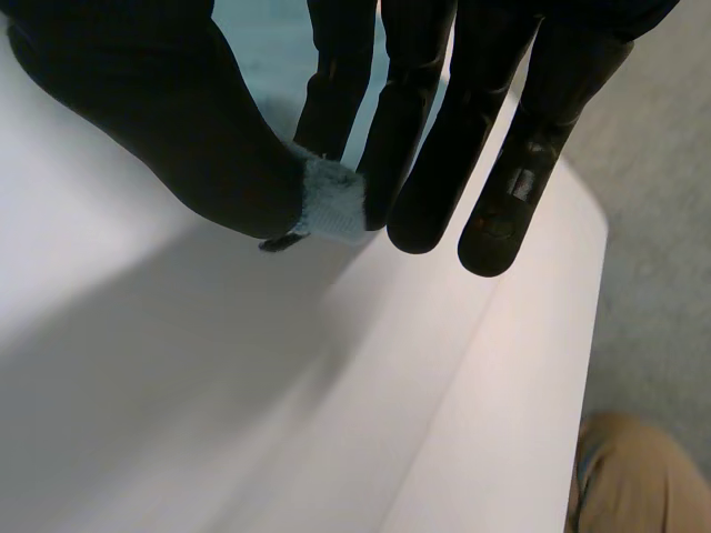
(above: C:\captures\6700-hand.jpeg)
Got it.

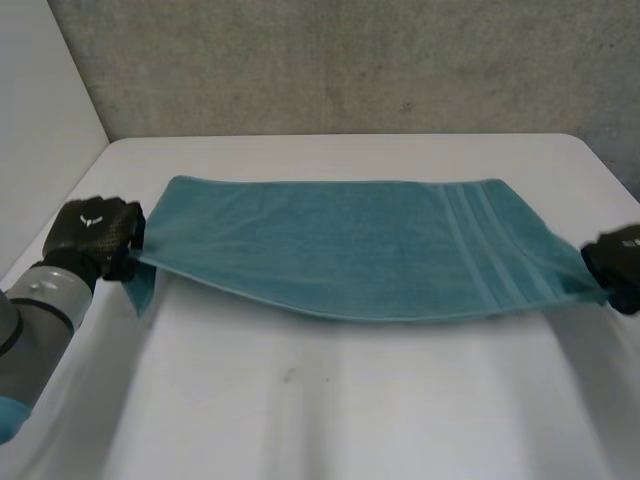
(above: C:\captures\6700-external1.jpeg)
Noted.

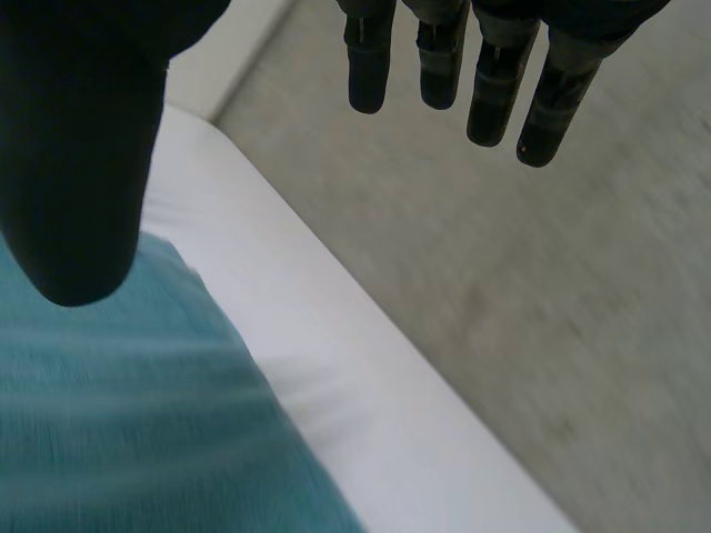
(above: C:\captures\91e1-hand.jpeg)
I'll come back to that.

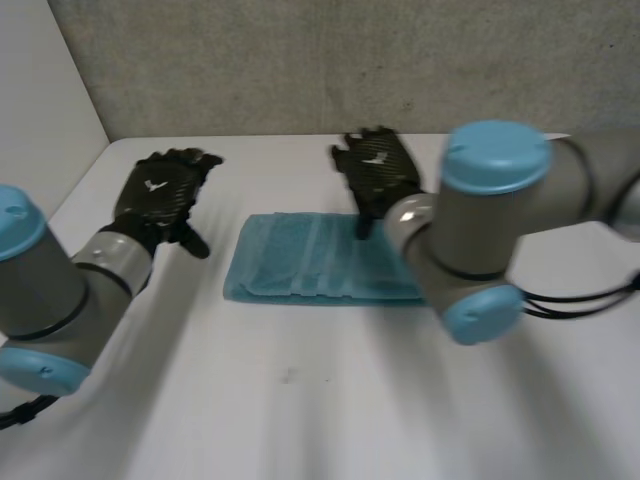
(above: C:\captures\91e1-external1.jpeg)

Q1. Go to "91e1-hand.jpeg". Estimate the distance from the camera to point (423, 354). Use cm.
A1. 61.9

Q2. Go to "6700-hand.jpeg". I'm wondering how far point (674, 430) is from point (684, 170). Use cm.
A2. 49.2

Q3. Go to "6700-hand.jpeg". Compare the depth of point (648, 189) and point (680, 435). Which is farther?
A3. point (680, 435)

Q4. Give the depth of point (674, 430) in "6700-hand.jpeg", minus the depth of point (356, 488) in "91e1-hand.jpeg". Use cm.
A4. 46.6

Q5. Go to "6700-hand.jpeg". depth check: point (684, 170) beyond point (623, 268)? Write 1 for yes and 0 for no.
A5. 0

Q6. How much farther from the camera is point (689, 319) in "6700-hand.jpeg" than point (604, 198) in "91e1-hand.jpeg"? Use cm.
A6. 16.2

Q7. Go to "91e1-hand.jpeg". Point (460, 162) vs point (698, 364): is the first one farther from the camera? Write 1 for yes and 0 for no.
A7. 1

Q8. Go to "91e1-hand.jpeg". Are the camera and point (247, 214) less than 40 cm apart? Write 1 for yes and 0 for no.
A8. 0

